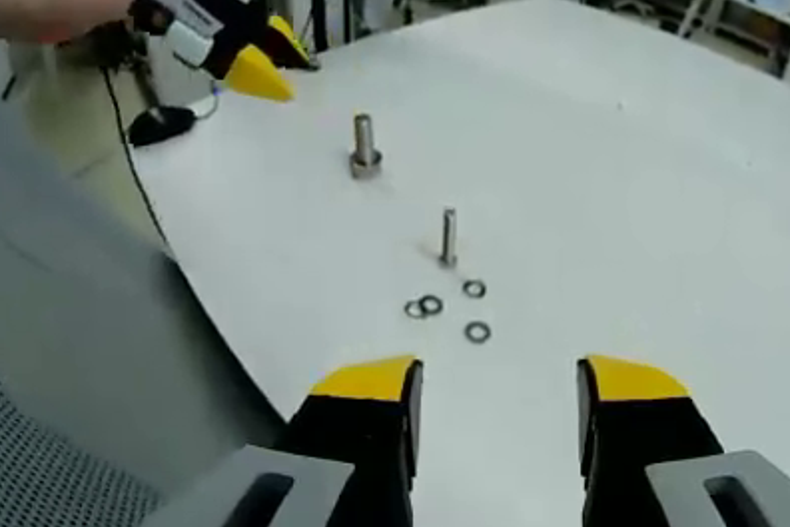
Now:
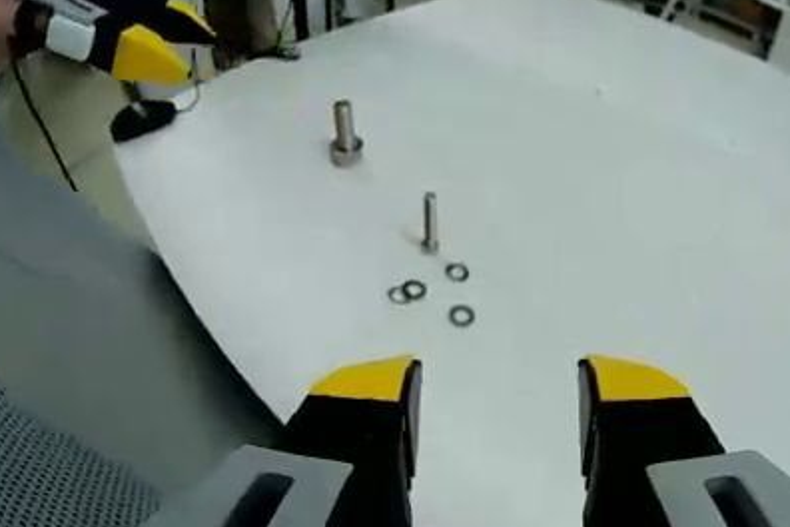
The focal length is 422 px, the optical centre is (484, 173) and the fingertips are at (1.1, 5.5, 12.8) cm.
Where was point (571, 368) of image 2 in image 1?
[571, 369]
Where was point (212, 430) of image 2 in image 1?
[221, 433]
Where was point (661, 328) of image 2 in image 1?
[669, 341]
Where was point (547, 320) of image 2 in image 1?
[556, 330]
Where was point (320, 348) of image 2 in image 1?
[330, 357]
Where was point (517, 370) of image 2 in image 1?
[528, 384]
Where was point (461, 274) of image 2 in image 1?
[478, 291]
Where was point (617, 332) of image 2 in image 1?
[622, 338]
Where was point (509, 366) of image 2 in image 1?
[520, 380]
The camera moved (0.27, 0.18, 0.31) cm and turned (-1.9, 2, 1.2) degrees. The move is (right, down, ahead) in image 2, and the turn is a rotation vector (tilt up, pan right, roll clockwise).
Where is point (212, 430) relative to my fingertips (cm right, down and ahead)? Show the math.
Match in image 1: (221, 433)
Lens distortion: too large to triangulate
Depth by eye: about 20.4 cm
Right of the camera: about -18.7 cm
Down from the camera: about 17.7 cm
From the fingertips = (right, down, depth) - fingertips = (-18.7, 17.7, 20.4) - (1.1, 5.5, 12.8) = (-19.8, 12.2, 7.6) cm
Would closing now pinch that exact spot? no
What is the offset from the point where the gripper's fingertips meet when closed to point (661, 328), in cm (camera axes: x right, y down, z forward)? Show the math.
Match in image 1: (669, 341)
Lens distortion: too large to triangulate
Depth by eye: about 30.0 cm
Right of the camera: about 14.1 cm
Down from the camera: about 12.4 cm
From the fingertips = (right, down, depth) - fingertips = (14.1, 12.4, 30.0) - (1.1, 5.5, 12.8) = (13.0, 6.9, 17.2) cm
Would closing now pinch that exact spot? no
